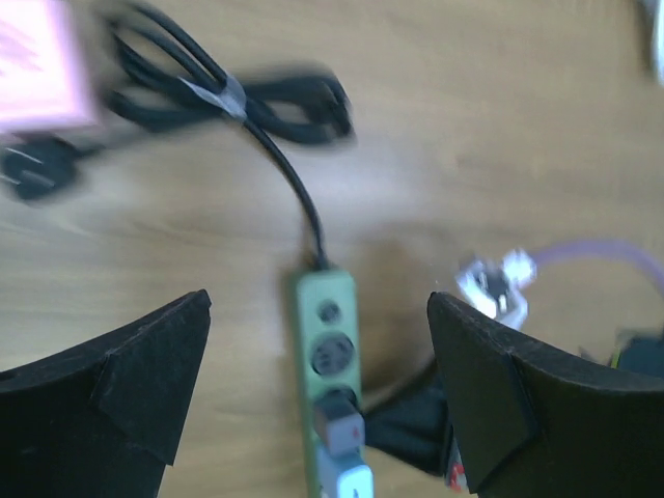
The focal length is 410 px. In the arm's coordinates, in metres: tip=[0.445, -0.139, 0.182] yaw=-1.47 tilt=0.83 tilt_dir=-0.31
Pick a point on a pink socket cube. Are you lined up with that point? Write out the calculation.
Pink socket cube: at (45, 85)
Spot straight below the gripper: (238, 248)
Gap right in the picture ≈ -0.097 m
Gap up in the picture ≈ 0.088 m
Picture right, in the arm's axes = (cos(yaw), sin(yaw)) = (cos(-1.47), sin(-1.47)) = (0.101, -0.995)
Picture up, in the arm's axes = (-sin(yaw), cos(yaw)) = (0.995, 0.101)
Move = gap right × picture right + gap up × picture up = -0.097 × (0.101, -0.995) + 0.088 × (0.995, 0.101) = (0.078, 0.105) m
New position = tip + move = (0.445, -0.139) + (0.078, 0.105) = (0.523, -0.034) m
Distance to move = √(0.078² + 0.105²) = 0.131 m
Lined up (within 0.02 m)? 0.131 ≥ 0.02, so no
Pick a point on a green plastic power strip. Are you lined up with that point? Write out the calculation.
Green plastic power strip: at (326, 301)
Spot straight below the gripper: (238, 248)
Gap right in the picture ≈ 0.056 m
Gap up in the picture ≈ -0.039 m
Picture right, in the arm's axes = (cos(yaw), sin(yaw)) = (cos(-1.47), sin(-1.47)) = (0.101, -0.995)
Picture up, in the arm's axes = (-sin(yaw), cos(yaw)) = (0.995, 0.101)
Move = gap right × picture right + gap up × picture up = 0.056 × (0.101, -0.995) + (-0.039) × (0.995, 0.101) = (-0.033, -0.060) m
New position = tip + move = (0.445, -0.139) + (-0.033, -0.060) = (0.412, -0.199) m
Distance to move = √((-0.033)² + (-0.060)²) = 0.068 m
Lined up (within 0.02 m)? 0.068 ≥ 0.02, so no
